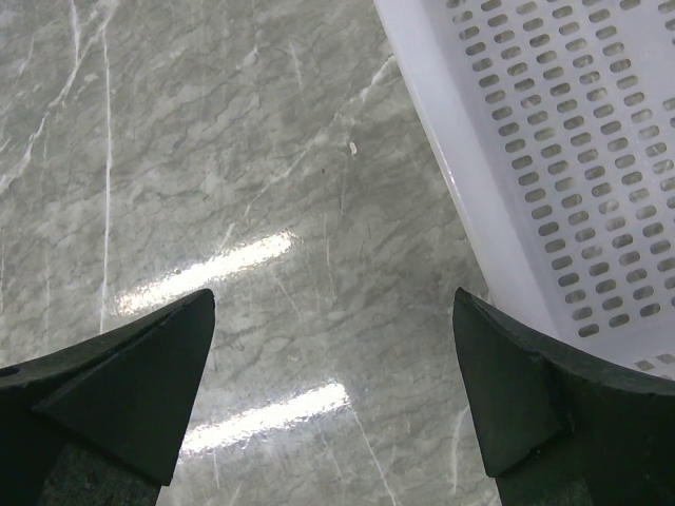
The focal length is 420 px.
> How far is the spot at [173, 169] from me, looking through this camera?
0.252 m
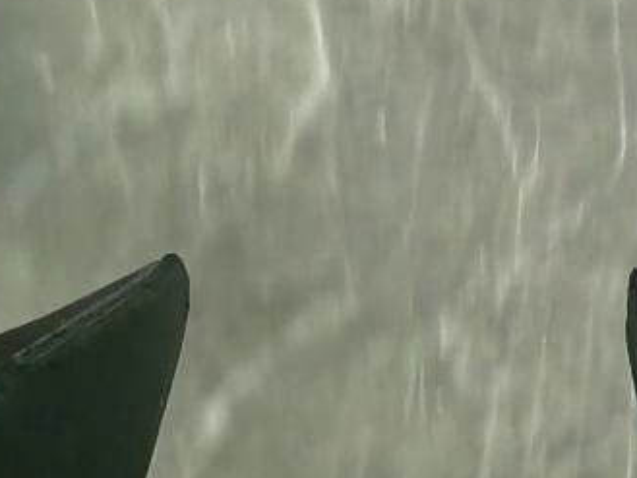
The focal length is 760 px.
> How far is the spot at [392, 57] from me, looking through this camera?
0.456 m
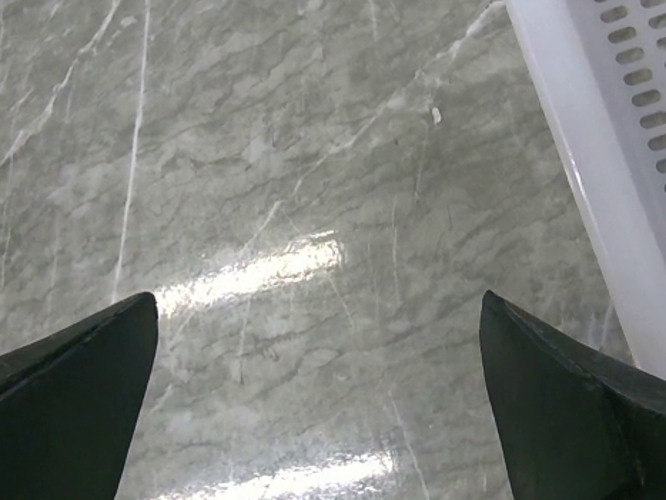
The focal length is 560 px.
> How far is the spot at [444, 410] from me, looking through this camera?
0.243 m
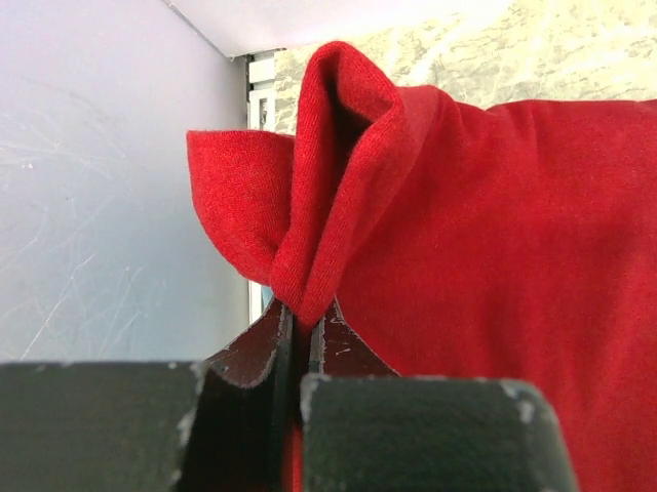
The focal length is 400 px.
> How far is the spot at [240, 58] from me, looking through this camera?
0.414 m
